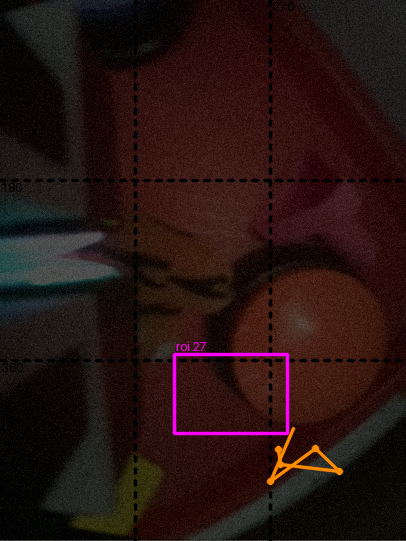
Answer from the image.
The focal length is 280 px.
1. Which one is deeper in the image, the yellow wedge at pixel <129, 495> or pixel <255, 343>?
The yellow wedge at pixel <129, 495>
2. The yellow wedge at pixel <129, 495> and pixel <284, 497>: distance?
About 10.1 centimetres
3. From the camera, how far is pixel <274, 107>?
About 14.1 centimetres
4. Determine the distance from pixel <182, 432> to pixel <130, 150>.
About 15.9 centimetres
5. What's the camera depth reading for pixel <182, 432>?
About 15.7 centimetres
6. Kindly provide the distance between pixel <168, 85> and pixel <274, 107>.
About 5.5 centimetres
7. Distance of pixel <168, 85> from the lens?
About 13.8 centimetres
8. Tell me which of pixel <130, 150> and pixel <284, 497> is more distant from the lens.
Pixel <284, 497>
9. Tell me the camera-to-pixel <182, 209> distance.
About 14.4 centimetres
